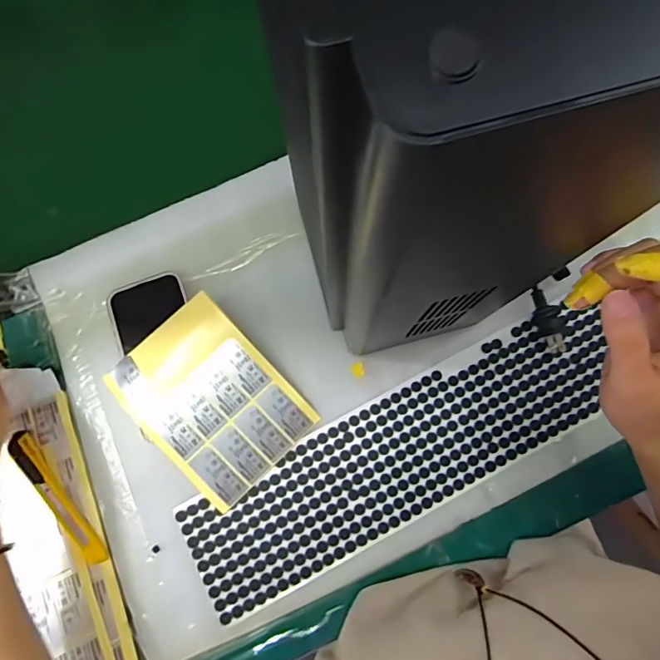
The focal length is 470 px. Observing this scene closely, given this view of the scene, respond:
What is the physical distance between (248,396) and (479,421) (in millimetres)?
210

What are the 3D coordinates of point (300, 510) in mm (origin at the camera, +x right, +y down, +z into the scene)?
(-26, 160, 414)

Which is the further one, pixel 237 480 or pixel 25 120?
pixel 25 120

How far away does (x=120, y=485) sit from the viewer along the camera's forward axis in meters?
0.43

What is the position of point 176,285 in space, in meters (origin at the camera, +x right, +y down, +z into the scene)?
(-0.146, -0.042, 0.447)

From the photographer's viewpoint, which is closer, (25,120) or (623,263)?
(623,263)

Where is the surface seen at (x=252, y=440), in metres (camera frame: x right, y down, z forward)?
(-0.069, 0.098, 0.417)

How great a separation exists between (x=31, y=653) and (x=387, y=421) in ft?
1.01

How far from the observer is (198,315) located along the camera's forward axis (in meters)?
0.42

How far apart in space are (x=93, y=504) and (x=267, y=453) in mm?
168

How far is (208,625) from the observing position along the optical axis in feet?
1.29

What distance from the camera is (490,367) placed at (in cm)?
43.5

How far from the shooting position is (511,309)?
0.44 meters

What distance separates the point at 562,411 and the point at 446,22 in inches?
12.98

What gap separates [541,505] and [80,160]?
0.65 metres

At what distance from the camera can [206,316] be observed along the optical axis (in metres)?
0.42

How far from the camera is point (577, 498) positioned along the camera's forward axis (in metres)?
0.41

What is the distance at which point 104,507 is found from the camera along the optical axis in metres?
0.43

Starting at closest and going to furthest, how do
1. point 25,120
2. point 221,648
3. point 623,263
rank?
point 623,263, point 221,648, point 25,120

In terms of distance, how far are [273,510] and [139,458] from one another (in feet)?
0.43

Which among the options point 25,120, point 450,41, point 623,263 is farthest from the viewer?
point 25,120

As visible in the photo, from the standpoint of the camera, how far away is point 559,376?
430mm
